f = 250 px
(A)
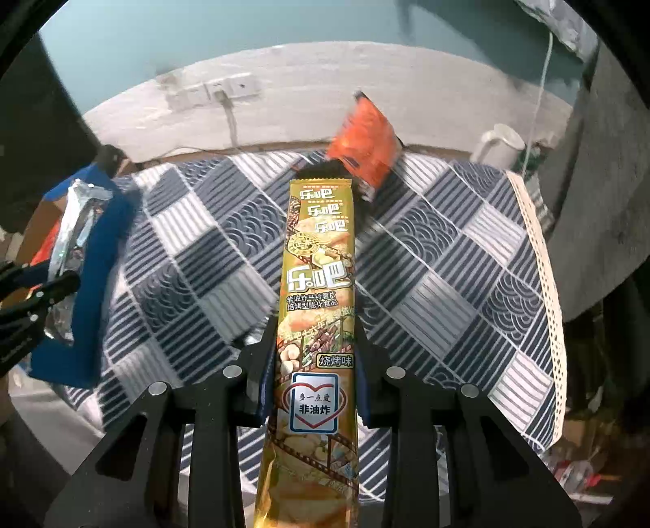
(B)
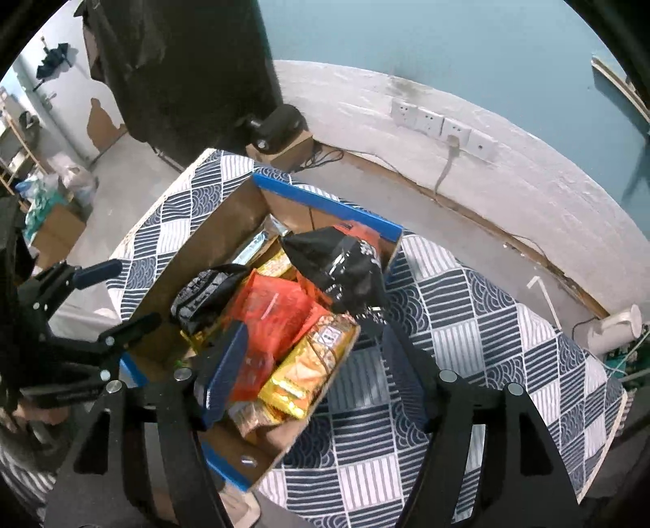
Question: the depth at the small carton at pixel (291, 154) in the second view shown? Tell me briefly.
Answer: 93.4 centimetres from the camera.

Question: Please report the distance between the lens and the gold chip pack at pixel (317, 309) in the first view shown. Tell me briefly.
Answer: About 10.5 centimetres.

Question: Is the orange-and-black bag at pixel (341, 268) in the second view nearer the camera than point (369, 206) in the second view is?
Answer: yep

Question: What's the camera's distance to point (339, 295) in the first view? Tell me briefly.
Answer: Estimated at 10.8 centimetres.

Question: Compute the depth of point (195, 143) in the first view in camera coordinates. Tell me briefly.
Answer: It's about 84.5 centimetres away.

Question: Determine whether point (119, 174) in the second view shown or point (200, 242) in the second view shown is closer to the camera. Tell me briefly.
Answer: point (200, 242) in the second view shown

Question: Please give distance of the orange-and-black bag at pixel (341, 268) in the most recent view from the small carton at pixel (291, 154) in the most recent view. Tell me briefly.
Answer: Approximately 87.1 centimetres.

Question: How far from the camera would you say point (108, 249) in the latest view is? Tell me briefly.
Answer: 101.8 centimetres from the camera.

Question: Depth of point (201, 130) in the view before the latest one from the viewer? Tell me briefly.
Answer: 78.7 centimetres or so.

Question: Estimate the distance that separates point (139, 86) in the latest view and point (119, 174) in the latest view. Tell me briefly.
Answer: That's roughly 125.3 centimetres.

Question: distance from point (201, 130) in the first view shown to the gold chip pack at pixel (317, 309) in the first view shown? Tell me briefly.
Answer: roughly 95.9 centimetres

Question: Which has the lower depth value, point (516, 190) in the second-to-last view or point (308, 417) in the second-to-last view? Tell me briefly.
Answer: Point (308, 417) in the second-to-last view is the nearer one.

